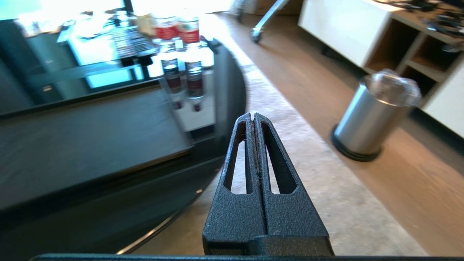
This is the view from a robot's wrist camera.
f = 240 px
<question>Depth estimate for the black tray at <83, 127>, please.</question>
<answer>47.1 centimetres</answer>
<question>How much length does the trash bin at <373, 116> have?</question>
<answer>37.4 centimetres</answer>
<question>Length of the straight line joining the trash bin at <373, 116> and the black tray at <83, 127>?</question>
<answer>92.7 centimetres</answer>
